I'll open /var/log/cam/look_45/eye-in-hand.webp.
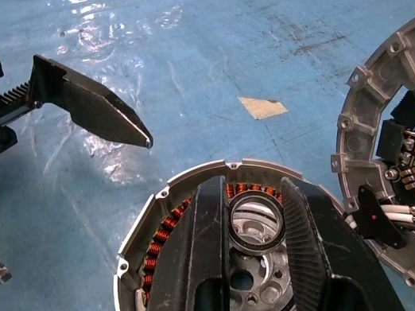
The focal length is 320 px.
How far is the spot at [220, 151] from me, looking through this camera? ~19.4 centimetres
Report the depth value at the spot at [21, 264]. ~15.8 centimetres
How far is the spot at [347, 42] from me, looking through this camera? ~26.2 centimetres
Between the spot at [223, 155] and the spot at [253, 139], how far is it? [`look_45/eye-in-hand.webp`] ~2.2 centimetres
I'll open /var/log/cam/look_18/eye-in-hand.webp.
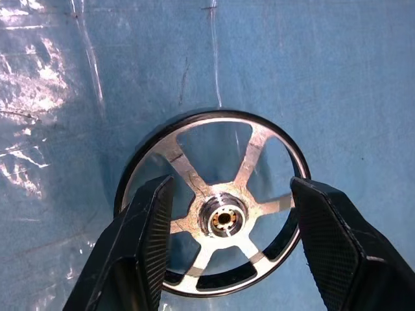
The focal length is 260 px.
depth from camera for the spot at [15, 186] ~9.7 centimetres
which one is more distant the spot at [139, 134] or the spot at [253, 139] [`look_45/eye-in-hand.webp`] the spot at [253, 139]
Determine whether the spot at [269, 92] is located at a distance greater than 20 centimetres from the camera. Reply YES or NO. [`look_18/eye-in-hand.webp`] NO
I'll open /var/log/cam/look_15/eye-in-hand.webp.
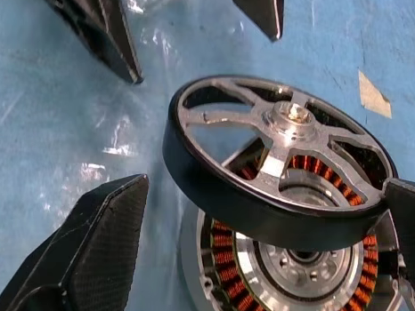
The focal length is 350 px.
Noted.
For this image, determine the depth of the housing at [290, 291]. ~13.0 centimetres
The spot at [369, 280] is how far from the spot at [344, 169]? ~6.4 centimetres
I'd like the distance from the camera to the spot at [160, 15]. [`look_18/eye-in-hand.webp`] ~11.2 centimetres
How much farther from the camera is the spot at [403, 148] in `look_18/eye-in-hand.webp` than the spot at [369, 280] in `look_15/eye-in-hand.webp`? 5.8 centimetres
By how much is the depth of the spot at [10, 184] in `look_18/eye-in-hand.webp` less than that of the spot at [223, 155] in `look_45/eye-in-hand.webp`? 9.6 centimetres
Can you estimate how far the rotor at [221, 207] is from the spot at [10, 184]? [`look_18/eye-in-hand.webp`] ~8.2 centimetres
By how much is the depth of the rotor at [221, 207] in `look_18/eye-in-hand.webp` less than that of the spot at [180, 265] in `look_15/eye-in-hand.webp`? 4.2 centimetres
